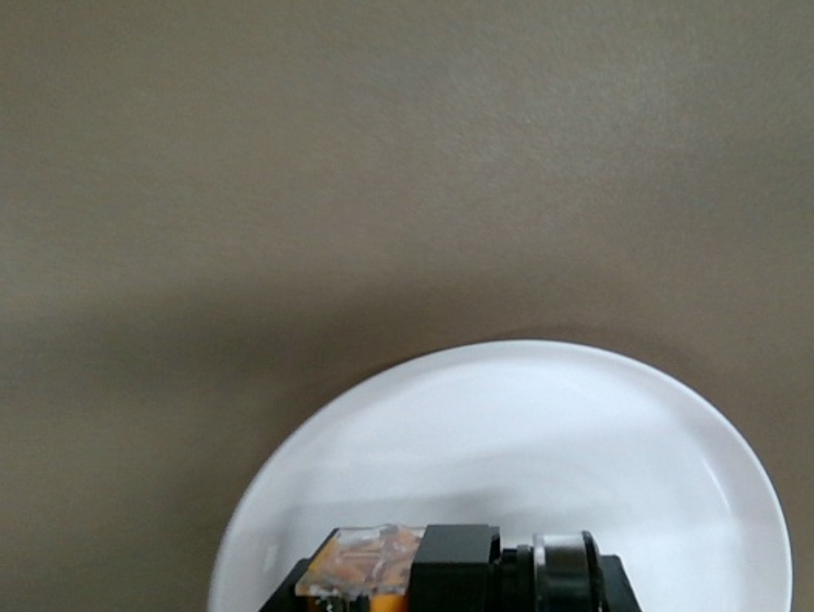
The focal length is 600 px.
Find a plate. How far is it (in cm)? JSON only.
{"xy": [526, 436], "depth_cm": 19.2}
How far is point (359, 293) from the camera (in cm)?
18.3
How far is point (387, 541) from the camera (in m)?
0.145
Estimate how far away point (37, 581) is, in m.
0.189
